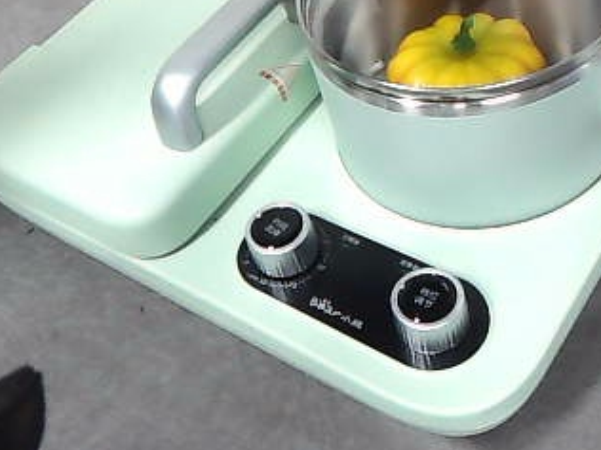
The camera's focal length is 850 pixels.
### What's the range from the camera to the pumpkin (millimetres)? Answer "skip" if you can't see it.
416 millimetres.

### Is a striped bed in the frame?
Nope.

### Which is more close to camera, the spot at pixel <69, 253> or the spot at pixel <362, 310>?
The spot at pixel <362, 310>.

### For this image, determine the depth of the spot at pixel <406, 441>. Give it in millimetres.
416 millimetres.

